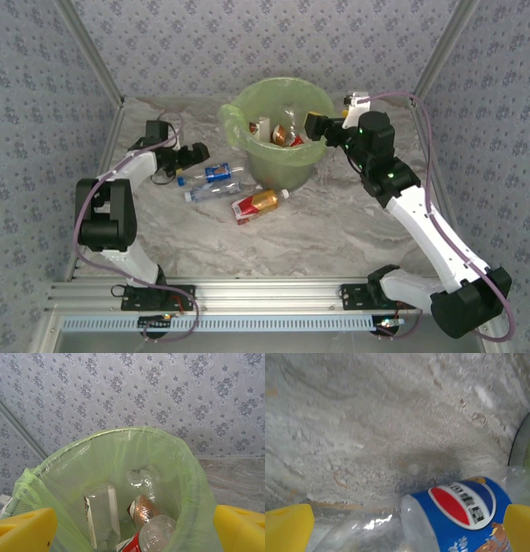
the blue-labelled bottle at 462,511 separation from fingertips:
58 millimetres.
